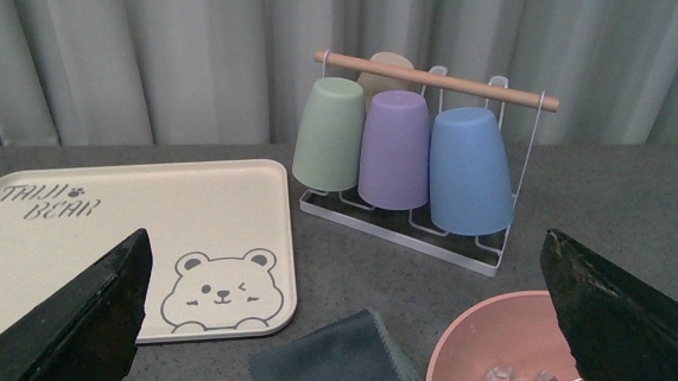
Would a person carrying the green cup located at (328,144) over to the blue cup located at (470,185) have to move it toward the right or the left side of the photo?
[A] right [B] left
A

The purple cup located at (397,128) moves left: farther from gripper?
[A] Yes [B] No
B

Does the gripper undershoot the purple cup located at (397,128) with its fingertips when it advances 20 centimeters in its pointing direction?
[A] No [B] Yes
B

